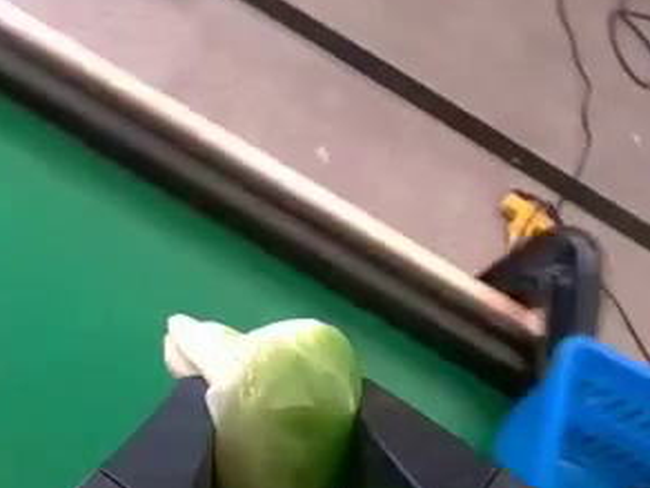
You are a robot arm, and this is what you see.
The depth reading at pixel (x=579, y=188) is 167.3 centimetres.
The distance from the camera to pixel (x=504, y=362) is 28.6 centimetres.
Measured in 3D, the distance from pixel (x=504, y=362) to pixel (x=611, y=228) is 146.2 centimetres.
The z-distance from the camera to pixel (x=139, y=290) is 25.7 centimetres.
